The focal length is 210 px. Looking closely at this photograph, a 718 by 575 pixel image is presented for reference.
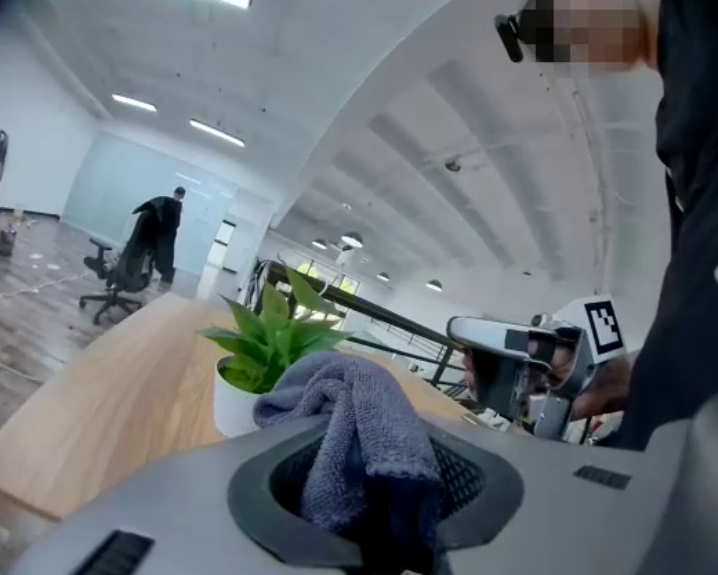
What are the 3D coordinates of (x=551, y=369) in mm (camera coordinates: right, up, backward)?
(174, -70, -136)

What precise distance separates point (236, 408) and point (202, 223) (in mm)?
5131

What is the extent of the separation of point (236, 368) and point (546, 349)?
0.353 meters

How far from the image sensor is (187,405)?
24.2cm

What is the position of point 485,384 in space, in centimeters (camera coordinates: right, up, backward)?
(14.1, -10.6, -19.3)

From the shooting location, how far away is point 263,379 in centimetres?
24.0

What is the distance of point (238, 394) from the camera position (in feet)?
0.671

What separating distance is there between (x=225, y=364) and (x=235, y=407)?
0.066 m

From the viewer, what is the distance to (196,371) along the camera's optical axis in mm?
339

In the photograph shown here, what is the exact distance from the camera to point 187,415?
0.737ft

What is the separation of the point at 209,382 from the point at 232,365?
15.7 cm

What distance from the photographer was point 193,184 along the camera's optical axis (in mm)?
3692

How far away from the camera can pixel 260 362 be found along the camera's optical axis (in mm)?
247

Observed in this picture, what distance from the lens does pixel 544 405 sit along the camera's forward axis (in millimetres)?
135

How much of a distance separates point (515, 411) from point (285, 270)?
97.5cm

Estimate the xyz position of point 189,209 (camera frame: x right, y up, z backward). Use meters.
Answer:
(-3.553, 1.728, -3.695)

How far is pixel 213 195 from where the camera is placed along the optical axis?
399.4cm
